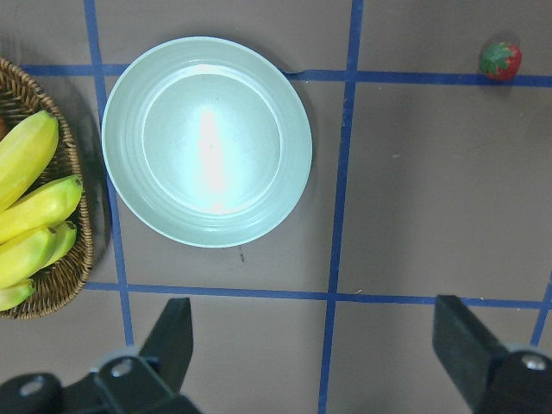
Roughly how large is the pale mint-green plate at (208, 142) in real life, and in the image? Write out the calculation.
Physical size ≈ 19.5 cm
Edge pixels: (110, 94), (303, 190)
Size in pixels = √((303 − 110)² + (190 − 94)²) = 216 px
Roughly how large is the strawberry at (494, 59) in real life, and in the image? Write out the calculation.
Physical size ≈ 3.2 cm
Edge pixels: (481, 56), (519, 66)
Size in pixels = √((519 − 481)² + (66 − 56)²) = 39 px
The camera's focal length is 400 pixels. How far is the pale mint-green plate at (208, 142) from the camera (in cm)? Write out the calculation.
Distance = focal length × physical size / size in pixels = 400 × 19.5 / 216 = 36.1 cm
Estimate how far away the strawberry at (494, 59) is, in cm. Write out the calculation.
Distance = focal length × physical size / size in pixels = 400 × 3.2 / 39 = 32.8 cm
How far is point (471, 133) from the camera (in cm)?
38.6
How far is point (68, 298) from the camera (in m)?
0.42
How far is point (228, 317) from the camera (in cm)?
47.0
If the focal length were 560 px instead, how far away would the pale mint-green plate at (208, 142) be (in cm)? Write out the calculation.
Distance = focal length × physical size / size in pixels = 560 × 19.5 / 216 = 50.6 cm
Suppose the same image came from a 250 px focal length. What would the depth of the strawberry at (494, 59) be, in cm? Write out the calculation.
Distance = focal length × physical size / size in pixels = 250 × 3.2 / 39 = 20.5 cm
